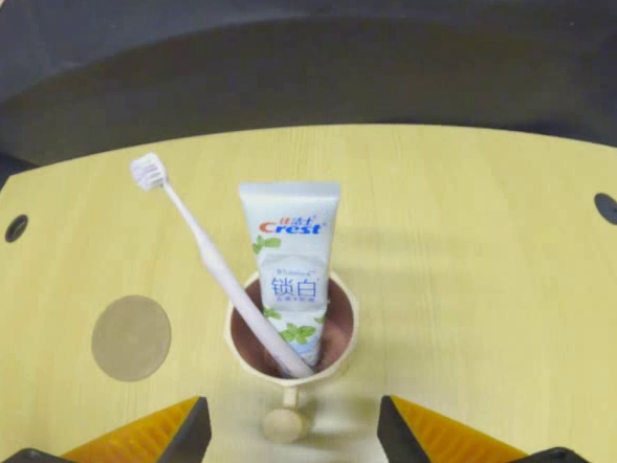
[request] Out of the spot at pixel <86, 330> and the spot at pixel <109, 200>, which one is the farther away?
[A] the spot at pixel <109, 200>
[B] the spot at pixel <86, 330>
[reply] [A]
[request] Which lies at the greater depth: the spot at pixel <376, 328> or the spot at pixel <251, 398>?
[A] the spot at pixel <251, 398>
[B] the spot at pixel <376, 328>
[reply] [B]
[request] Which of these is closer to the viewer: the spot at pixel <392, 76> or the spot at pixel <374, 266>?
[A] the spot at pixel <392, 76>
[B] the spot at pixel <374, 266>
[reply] [B]
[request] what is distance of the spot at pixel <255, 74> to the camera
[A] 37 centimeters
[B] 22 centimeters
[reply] [A]
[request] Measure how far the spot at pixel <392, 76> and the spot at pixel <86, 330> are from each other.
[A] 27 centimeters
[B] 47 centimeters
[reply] [B]
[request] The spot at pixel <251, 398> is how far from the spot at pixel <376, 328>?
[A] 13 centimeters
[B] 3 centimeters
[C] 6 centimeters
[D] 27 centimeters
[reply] [A]
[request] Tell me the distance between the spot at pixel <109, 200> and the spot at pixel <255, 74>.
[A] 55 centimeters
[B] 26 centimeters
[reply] [B]
